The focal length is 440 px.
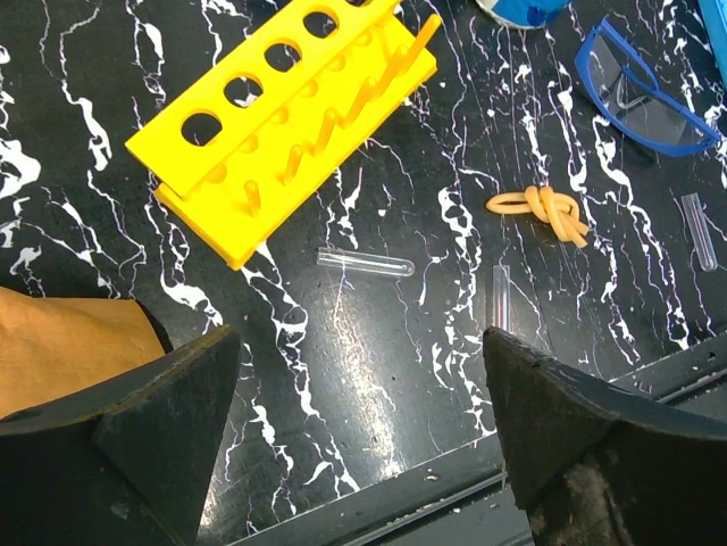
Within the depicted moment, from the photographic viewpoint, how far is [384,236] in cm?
35.1

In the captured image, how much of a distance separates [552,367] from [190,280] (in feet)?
0.884

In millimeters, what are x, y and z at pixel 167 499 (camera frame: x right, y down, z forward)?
(-43, 48, 95)

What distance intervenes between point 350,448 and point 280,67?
0.296 metres

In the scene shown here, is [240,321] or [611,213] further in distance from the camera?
[611,213]

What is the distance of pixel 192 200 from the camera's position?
0.304 m

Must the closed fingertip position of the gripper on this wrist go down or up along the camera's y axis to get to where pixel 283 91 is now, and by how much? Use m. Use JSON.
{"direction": "up", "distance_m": 0.124}

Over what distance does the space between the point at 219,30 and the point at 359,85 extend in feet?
0.373

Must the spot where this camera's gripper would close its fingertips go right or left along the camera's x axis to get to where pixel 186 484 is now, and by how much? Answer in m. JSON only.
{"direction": "left", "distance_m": 0.041}

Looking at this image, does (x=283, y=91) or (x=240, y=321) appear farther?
(x=240, y=321)

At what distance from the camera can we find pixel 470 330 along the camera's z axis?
0.361m

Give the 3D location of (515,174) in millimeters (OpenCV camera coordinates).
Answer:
(131, -89, 384)

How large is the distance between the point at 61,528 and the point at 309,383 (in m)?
0.264

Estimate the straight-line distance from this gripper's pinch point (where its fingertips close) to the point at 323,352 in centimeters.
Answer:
18.8

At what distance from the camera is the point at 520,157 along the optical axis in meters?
0.387

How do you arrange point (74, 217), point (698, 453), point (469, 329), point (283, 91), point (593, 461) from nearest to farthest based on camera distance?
point (698, 453)
point (593, 461)
point (283, 91)
point (74, 217)
point (469, 329)

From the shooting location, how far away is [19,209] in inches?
11.47

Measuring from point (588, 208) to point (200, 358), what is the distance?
15.21 inches

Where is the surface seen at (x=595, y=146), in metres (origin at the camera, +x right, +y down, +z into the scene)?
(0.214, -0.121, 0.408)

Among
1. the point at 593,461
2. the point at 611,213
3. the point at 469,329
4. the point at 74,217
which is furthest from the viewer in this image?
the point at 611,213

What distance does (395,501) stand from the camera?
340 millimetres

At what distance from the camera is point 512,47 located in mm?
396

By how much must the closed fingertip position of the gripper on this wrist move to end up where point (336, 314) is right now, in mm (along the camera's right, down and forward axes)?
(-19, 9, 187)

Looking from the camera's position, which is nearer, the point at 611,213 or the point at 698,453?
the point at 698,453

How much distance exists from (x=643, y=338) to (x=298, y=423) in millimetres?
318

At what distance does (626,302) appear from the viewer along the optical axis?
1.314 feet

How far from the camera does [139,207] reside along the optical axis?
12.17 inches
